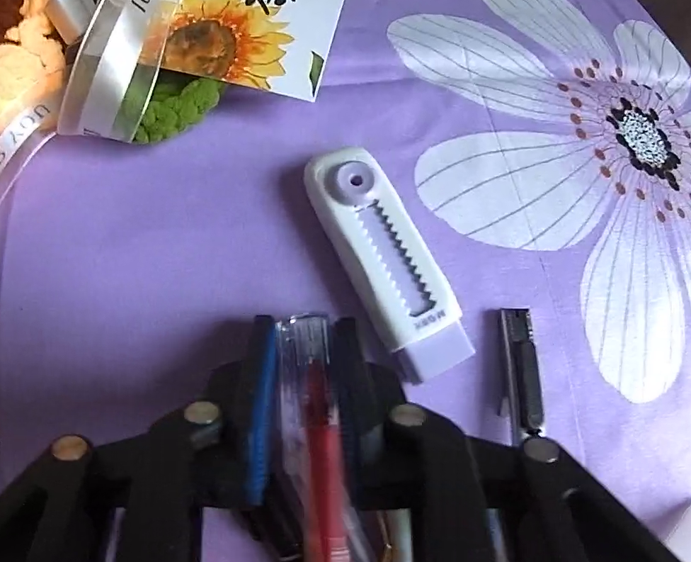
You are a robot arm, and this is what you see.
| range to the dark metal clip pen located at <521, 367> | 12.4 centimetres |
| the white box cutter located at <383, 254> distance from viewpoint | 12.6 centimetres |
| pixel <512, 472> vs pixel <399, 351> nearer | Pixel <512, 472> |
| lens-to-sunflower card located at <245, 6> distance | 13.5 centimetres |
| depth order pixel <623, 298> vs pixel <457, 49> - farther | Pixel <457, 49> |
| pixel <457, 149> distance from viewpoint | 15.6 centimetres |
